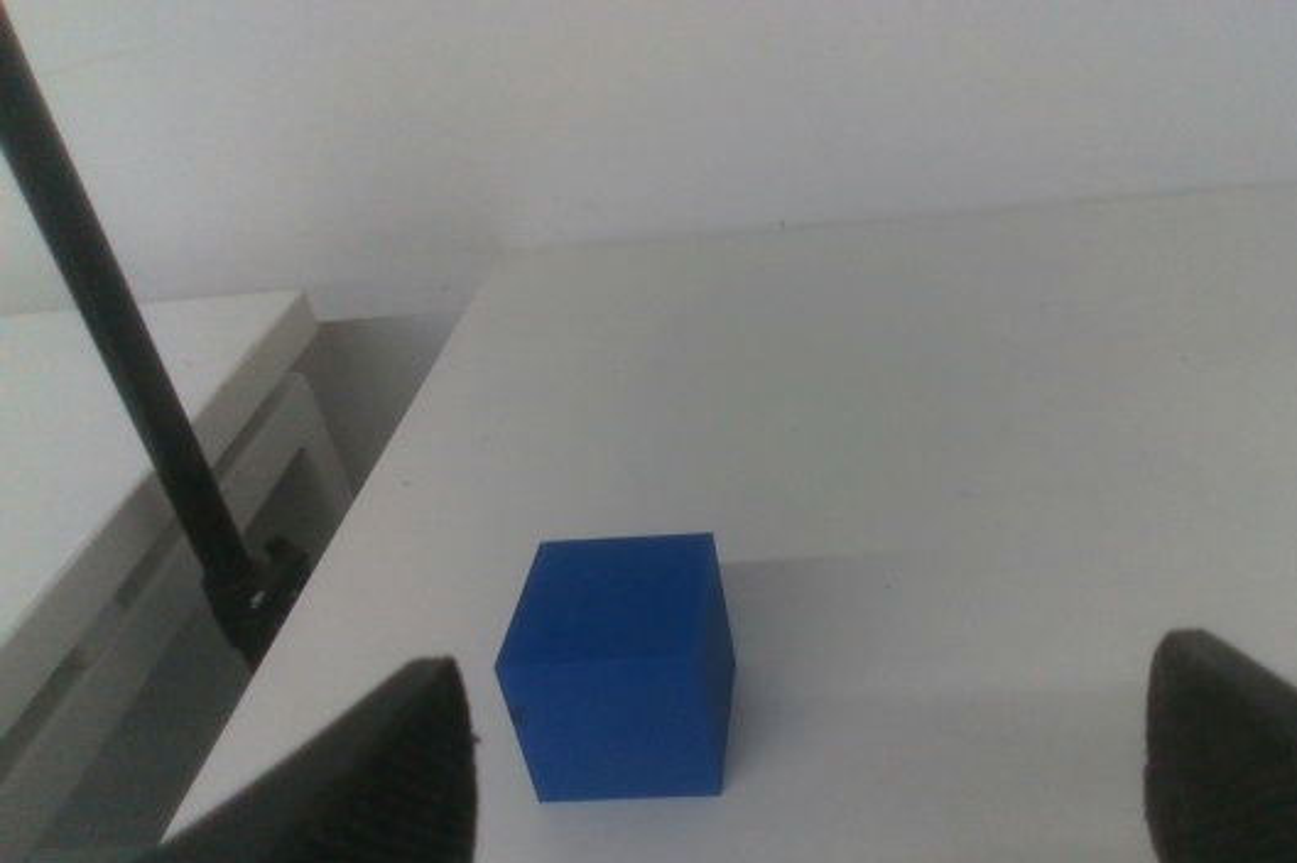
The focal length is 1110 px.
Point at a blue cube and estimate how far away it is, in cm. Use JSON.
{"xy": [619, 653], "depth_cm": 25.2}
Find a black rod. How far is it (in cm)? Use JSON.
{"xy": [30, 136], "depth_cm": 36.0}
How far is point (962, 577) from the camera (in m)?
0.35
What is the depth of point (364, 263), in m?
0.62
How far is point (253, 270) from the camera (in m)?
0.62
